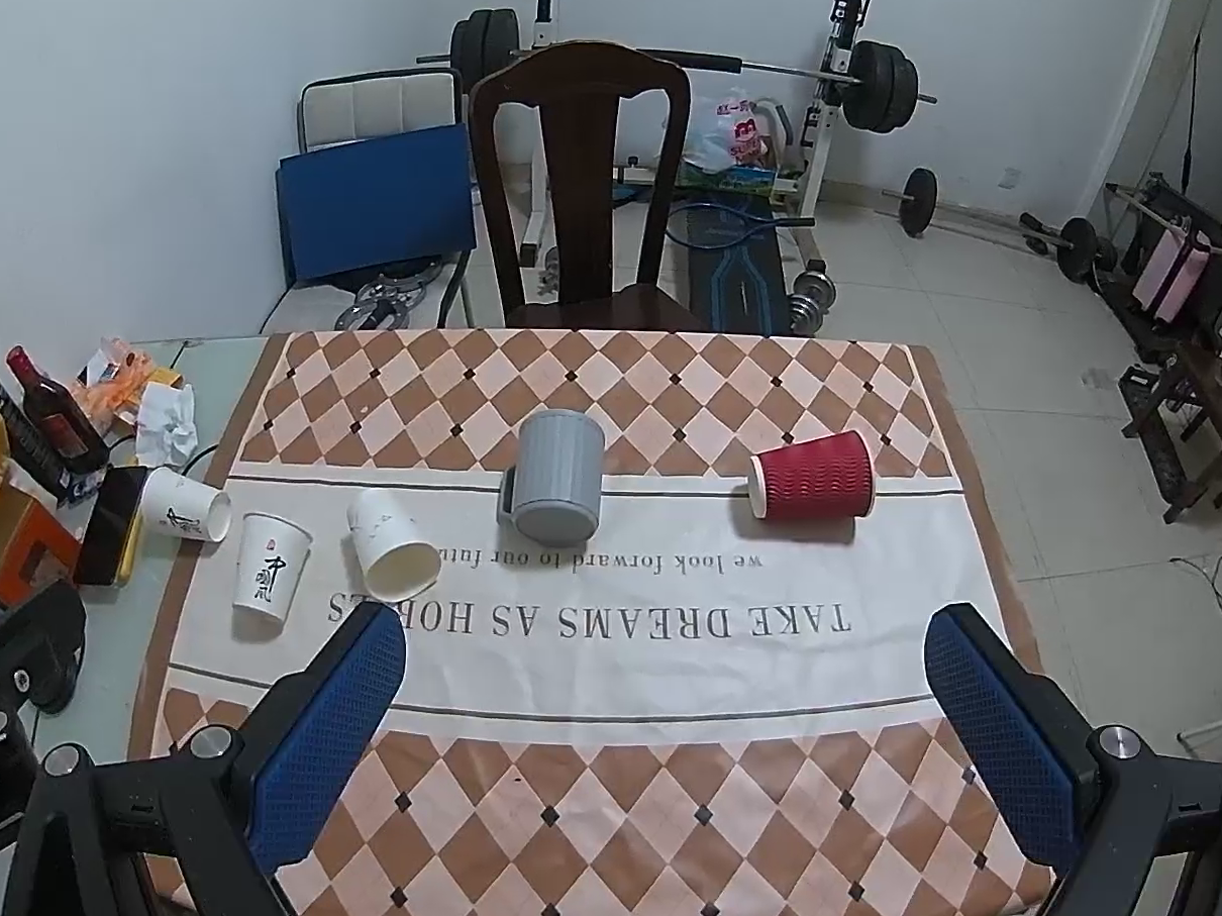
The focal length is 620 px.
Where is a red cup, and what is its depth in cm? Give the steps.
Location: (812, 479)
Opposite edges: (748, 483), (872, 473)
Size in the image = √((872 - 748)² + (483 - 473)²) = 124 px
Actual size ≈ 12.1 cm
Distance from the camera = focal length · actual size / size in the image = 620 · 12.1 / 124 = 60.5 cm
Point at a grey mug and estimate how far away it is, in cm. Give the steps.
Location: (548, 498)
Opposite edges: (545, 545), (557, 410)
Size in the image = √((557 - 545)² + (545 - 410)²) = 136 px
Actual size ≈ 12.6 cm
Distance from the camera = focal length · actual size / size in the image = 620 · 12.6 / 136 = 57.4 cm
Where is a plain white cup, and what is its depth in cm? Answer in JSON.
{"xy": [178, 507], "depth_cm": 49.3}
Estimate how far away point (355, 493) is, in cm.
59.9
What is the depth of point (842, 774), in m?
0.46
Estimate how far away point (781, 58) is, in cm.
205.1
